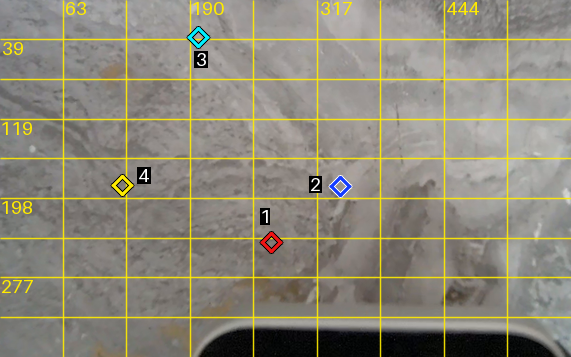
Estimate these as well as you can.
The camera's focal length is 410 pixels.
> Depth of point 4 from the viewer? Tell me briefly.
Estimated at 4.9 inches.
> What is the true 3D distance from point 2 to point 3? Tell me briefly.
My estimate is 2.2 inches.
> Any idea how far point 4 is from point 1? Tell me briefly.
Around 1.7 inches.
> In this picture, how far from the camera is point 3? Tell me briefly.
Looks like 4.7 inches.
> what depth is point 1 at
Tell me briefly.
4.5 inches or so.
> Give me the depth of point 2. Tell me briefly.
I'd say 4.4 inches.
